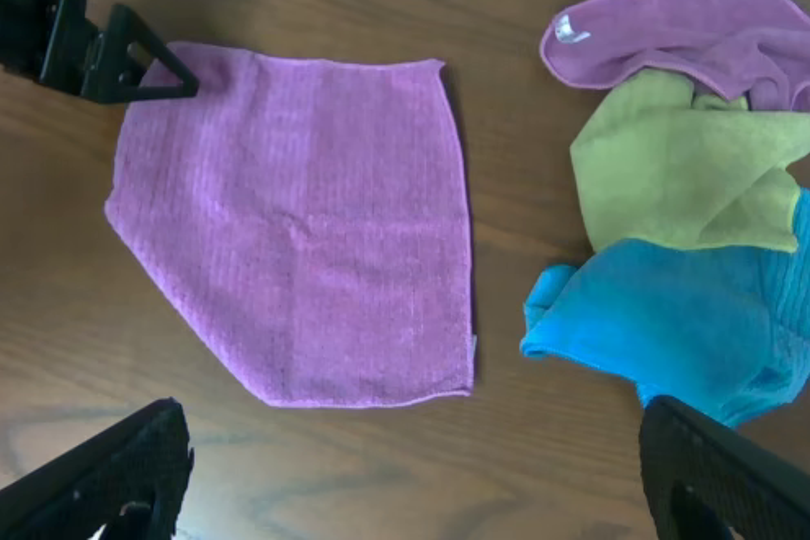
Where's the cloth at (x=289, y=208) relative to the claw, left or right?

left

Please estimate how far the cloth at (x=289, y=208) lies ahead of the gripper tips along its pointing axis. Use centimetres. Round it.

around 34 centimetres

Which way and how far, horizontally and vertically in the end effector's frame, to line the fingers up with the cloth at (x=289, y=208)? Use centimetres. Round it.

left by 10 centimetres, down by 8 centimetres

